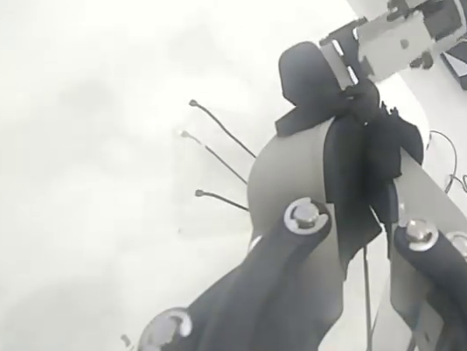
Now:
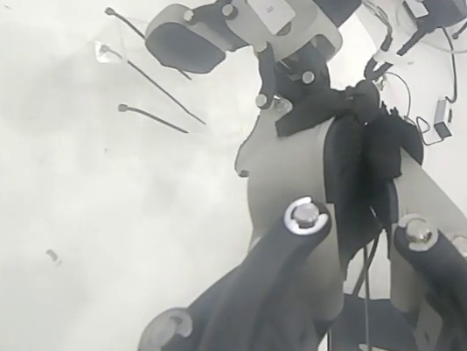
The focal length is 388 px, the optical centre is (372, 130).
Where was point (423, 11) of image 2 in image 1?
[466, 70]
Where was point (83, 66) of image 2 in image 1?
[164, 156]
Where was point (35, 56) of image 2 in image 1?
[127, 148]
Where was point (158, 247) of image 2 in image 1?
hidden
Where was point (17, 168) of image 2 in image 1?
[105, 256]
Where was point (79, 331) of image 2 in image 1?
out of view
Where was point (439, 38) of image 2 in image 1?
out of view
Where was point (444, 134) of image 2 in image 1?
out of view
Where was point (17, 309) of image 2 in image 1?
out of view
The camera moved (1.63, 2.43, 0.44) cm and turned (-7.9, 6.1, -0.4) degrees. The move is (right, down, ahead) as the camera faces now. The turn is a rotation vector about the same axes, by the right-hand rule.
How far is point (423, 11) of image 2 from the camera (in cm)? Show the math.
In image 1: (466, 70)
Lens distortion: small
Corrected for the turn = (466, 70) rotated by (7.9, -6.1, 0.4) degrees = (426, 16)
Shift in y = 16 - 11 = 5 px, too small to triangulate
Estimated depth ≈ 259.8 cm
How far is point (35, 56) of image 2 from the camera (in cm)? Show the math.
In image 1: (127, 148)
Lens distortion: small
Corrected for the turn = (127, 148) rotated by (7.9, -6.1, 0.4) degrees = (64, 92)
Shift in y = 92 - 56 = 36 px
Pixels from centre = 92 - 130 = -38 px
Depth = (focal length · move down - pixels from centre · move ahead) / shift = (388 · 2.43 - (-38) · 0.44) / 36 = (942.84 - (-16.72)) / 36 = 959.56 / 36 = 26.7 cm
